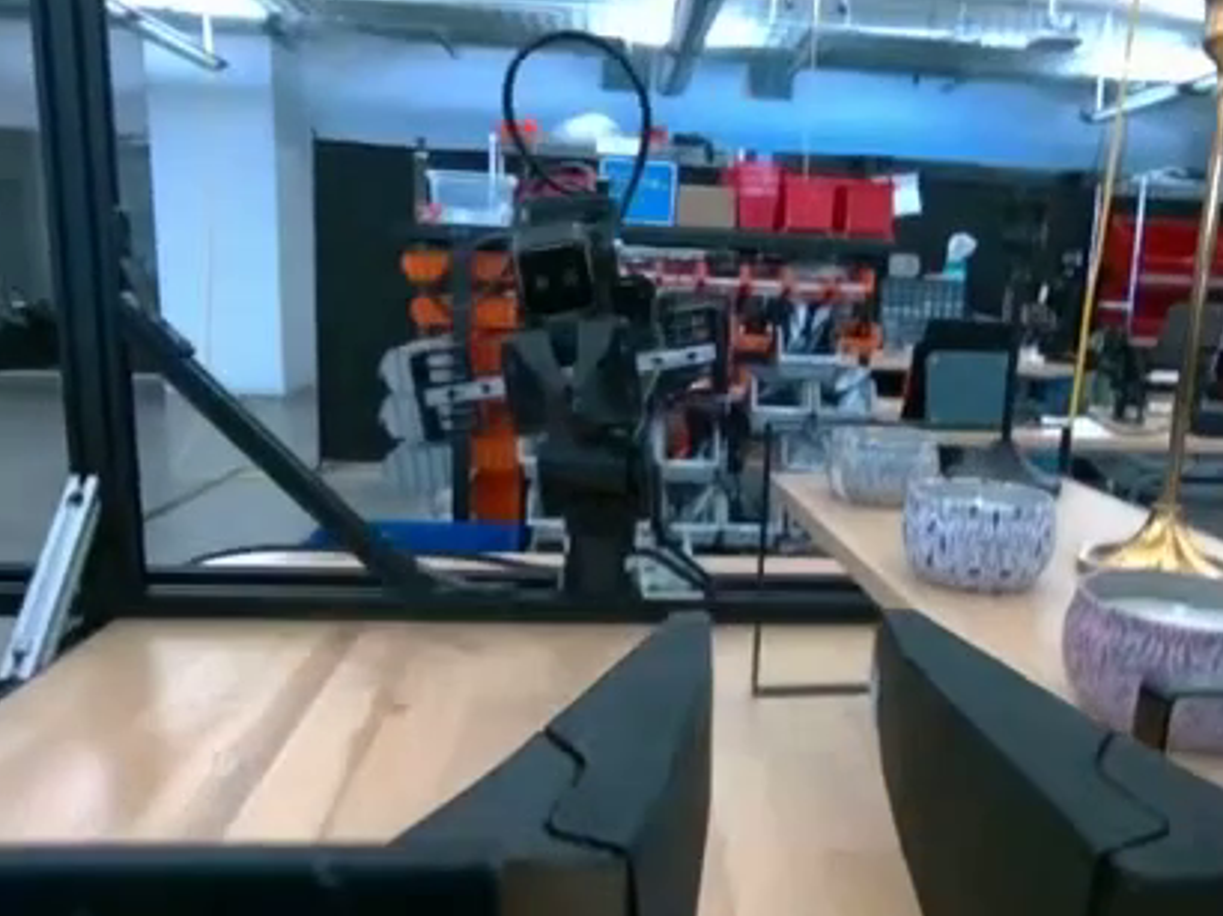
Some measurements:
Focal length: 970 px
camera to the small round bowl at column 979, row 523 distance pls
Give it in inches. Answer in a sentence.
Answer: From the viewpoint of this photo, the small round bowl at column 979, row 523 is 14.7 inches away.
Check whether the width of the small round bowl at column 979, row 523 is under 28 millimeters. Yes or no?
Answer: no
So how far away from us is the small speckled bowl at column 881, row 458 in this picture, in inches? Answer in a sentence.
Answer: Measured from the camera, the small speckled bowl at column 881, row 458 is 20.3 inches away.
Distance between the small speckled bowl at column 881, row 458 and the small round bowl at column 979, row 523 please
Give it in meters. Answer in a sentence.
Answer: The small speckled bowl at column 881, row 458 and the small round bowl at column 979, row 523 are 0.145 meters apart.
